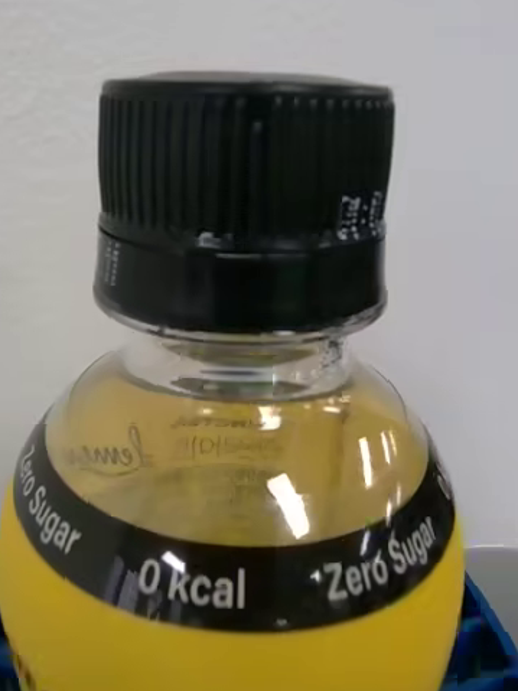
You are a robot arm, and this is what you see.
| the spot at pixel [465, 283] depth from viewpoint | 304 millimetres |
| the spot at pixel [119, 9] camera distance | 231 millimetres |
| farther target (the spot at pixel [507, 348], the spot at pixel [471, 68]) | the spot at pixel [507, 348] |
